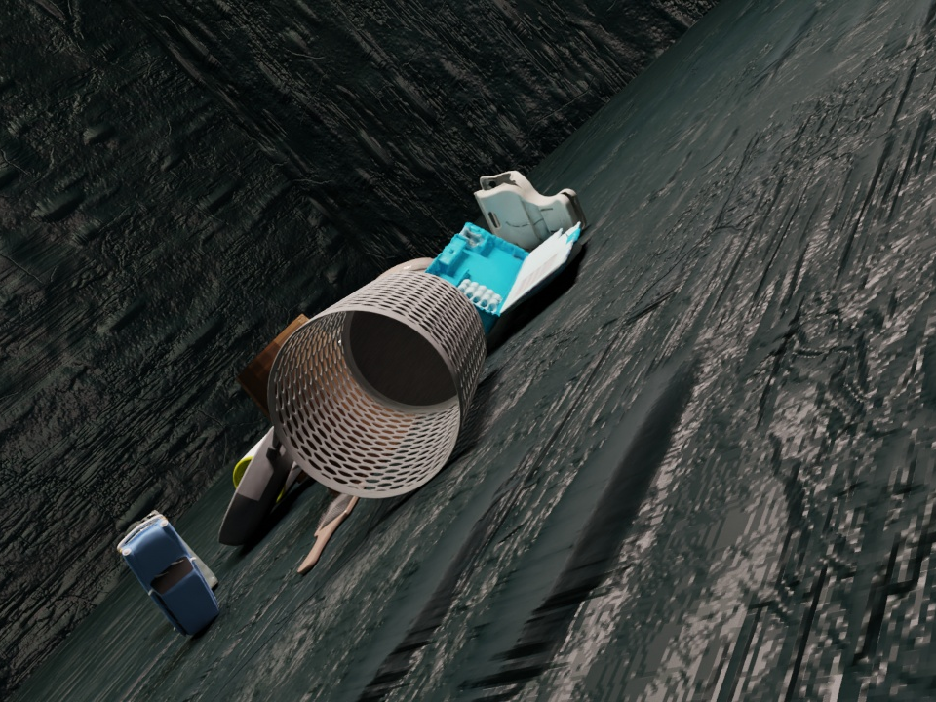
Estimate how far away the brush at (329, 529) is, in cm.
84.3
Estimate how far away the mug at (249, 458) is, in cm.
136.7
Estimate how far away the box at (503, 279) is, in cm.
100.9
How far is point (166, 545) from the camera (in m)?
1.131
